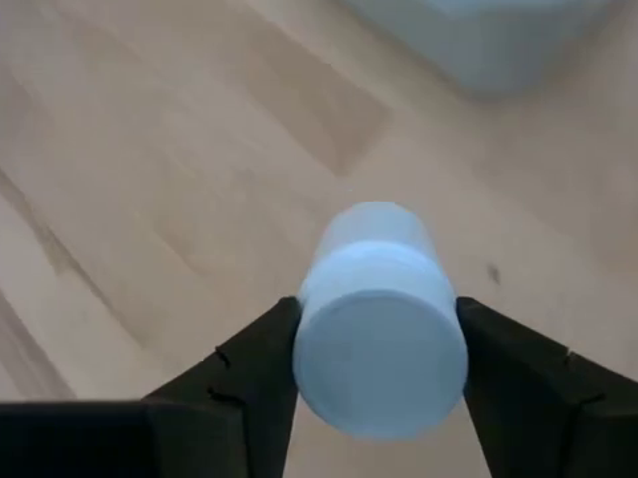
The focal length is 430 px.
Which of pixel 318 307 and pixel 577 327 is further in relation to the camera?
pixel 577 327

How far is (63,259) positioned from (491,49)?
0.930 feet

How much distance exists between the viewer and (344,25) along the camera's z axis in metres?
0.26

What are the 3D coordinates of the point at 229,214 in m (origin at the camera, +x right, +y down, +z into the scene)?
(-0.052, -0.014, 0.251)

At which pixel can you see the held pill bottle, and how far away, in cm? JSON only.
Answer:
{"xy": [379, 319], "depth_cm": 8.3}

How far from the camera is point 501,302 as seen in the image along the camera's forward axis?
20.7cm

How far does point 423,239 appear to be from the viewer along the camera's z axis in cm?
12.2

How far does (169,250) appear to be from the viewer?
254 millimetres

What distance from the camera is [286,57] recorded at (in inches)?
10.55

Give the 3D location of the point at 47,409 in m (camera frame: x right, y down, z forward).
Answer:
(-0.022, 0.014, 0.035)

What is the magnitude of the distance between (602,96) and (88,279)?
30.7 cm

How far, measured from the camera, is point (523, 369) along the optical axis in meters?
0.07

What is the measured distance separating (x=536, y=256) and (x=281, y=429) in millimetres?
174

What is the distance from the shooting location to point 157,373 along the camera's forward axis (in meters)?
0.24

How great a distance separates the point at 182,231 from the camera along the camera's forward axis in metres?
0.26

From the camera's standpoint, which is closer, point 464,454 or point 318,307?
point 318,307

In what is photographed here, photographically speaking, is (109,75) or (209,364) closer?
(209,364)

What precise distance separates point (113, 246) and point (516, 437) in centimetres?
25.0
